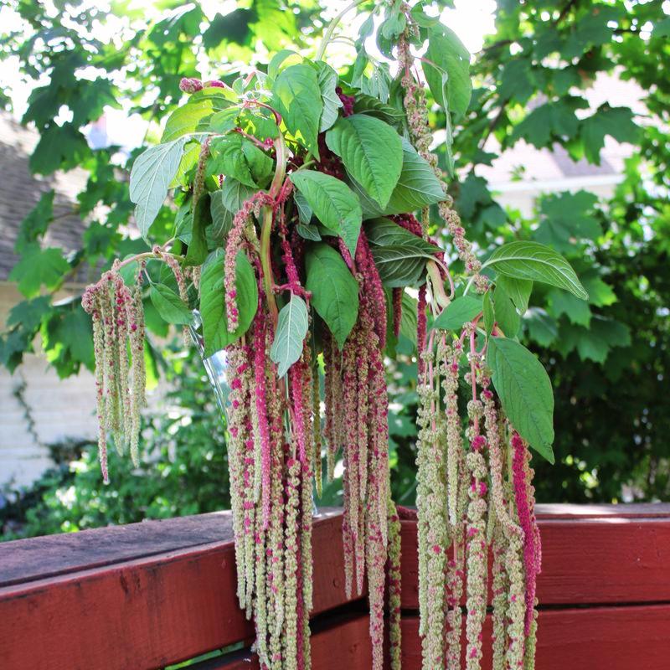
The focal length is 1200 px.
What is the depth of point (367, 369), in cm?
110.9
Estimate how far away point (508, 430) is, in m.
1.068
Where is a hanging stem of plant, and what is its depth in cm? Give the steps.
Location: (269, 226)
Edge pixels: (272, 322), (279, 134)
Span in pixels = sqrt((279 - 272)**2 + (322 - 134)**2) = 188 px
Real span ~ 17.2 cm
Depth = focal length * real span / span in pixels = 1200 * 17.2 / 188 = 109.8 cm
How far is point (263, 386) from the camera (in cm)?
107.2
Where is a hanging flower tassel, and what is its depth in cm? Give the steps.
Location: (116, 362)
Edge pixels: (108, 482), (115, 263)
Span in pixels = sqrt((115 - 108)**2 + (482 - 263)**2) = 219 px
Real span ~ 20.4 cm
Depth = focal length * real span / span in pixels = 1200 * 20.4 / 219 = 111.8 cm
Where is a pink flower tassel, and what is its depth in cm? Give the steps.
Location: (525, 523)
Edge pixels: (515, 431), (528, 632)
Span in pixels = sqrt((528 - 515)**2 + (632 - 431)**2) = 201 px
Real span ~ 17.9 cm
Depth = focal length * real span / span in pixels = 1200 * 17.9 / 201 = 106.9 cm
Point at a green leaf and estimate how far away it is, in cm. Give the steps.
Location: (523, 393)
Edge pixels: (500, 337), (552, 461)
Span in pixels = sqrt((552 - 500)**2 + (461 - 337)**2) = 134 px
Real span ~ 11.6 cm
Depth = focal length * real span / span in pixels = 1200 * 11.6 / 134 = 103.9 cm
